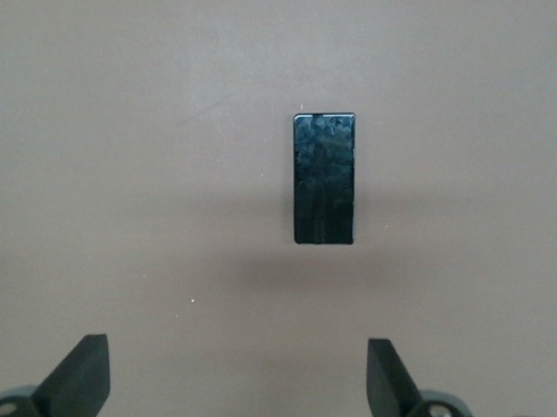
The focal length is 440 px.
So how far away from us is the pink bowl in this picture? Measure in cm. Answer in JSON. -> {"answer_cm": null}
i need the depth for the phone
Measure in cm. Answer in JSON. -> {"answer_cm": 52.3}
Camera-to-point at [237, 77] range? Measure in cm. Answer in JSON. -> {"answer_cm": 51.1}
